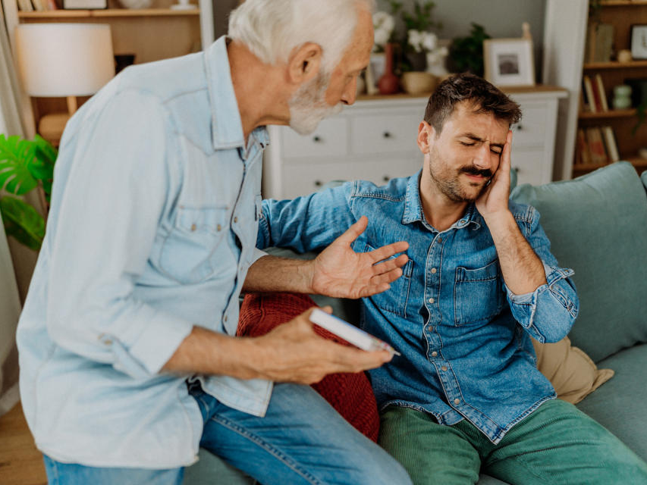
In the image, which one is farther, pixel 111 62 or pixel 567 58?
pixel 567 58

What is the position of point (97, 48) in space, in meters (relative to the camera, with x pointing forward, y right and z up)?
(2.52, -0.94, 0.81)

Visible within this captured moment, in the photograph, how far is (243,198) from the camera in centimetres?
108

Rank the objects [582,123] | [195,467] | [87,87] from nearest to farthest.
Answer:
[195,467]
[87,87]
[582,123]

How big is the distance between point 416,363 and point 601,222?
29.2 inches

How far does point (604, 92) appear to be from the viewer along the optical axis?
159 inches

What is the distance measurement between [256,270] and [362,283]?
0.79ft

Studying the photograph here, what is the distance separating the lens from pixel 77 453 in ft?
3.03

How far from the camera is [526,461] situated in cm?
131

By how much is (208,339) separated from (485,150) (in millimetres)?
827

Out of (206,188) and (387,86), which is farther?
(387,86)

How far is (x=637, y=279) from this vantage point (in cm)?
181

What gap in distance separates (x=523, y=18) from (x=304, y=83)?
11.2 ft

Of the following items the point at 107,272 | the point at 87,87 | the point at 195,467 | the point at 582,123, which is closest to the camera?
the point at 107,272

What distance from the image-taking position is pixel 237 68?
1023 millimetres

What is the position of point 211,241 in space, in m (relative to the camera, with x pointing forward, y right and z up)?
(0.99, -0.18, 0.00)

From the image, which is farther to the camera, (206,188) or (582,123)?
(582,123)

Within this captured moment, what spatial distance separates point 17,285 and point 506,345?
207 centimetres

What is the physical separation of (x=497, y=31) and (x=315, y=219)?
2954 mm

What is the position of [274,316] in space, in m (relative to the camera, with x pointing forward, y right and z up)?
(1.30, -0.10, -0.16)

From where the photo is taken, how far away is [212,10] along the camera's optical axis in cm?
313

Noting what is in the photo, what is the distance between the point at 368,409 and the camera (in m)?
1.34

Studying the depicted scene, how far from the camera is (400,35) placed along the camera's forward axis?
378 centimetres
